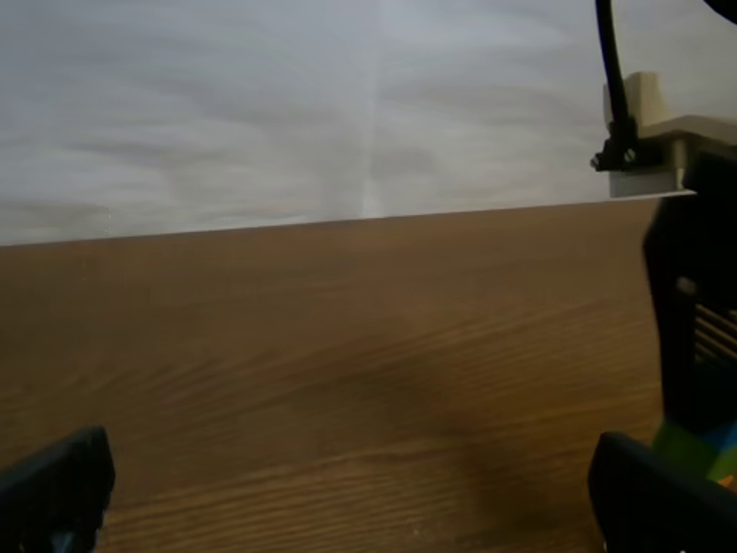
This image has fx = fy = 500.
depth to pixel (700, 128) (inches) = 8.2
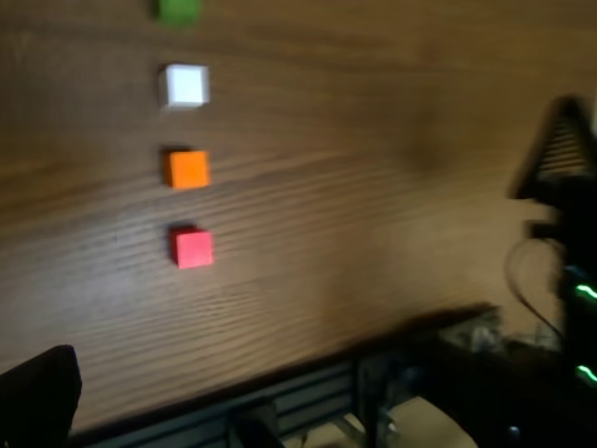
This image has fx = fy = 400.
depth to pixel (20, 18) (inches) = 9.9
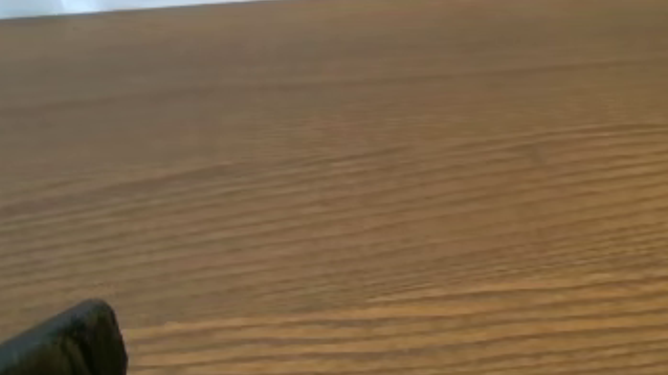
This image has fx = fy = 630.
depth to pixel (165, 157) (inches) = 16.6
